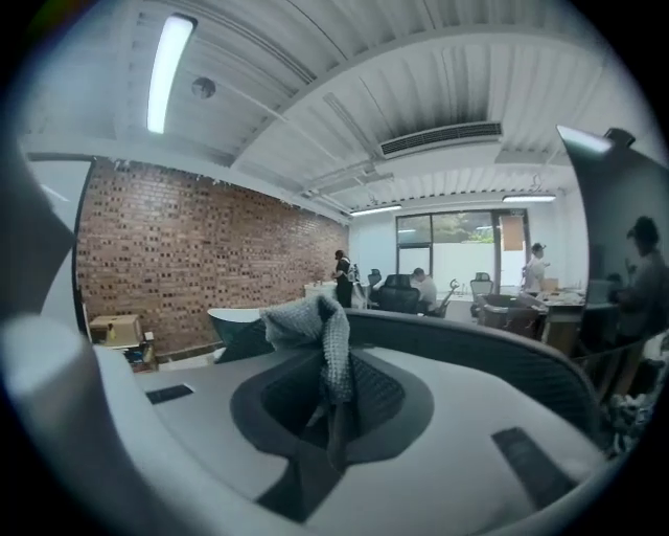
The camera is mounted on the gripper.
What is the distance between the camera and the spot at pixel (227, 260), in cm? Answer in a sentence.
From the viewpoint of this photo, the spot at pixel (227, 260) is 193.9 cm away.
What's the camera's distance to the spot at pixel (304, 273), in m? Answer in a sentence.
The camera sees the spot at pixel (304, 273) at a depth of 3.185 m.
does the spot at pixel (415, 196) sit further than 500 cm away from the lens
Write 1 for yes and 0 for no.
0
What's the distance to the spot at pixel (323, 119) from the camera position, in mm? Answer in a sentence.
The z-distance from the camera to the spot at pixel (323, 119) is 1375 mm.
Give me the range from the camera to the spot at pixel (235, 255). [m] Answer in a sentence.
The spot at pixel (235, 255) lies at roughly 2.039 m from the camera.
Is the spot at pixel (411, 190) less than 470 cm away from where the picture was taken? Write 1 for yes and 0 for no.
1
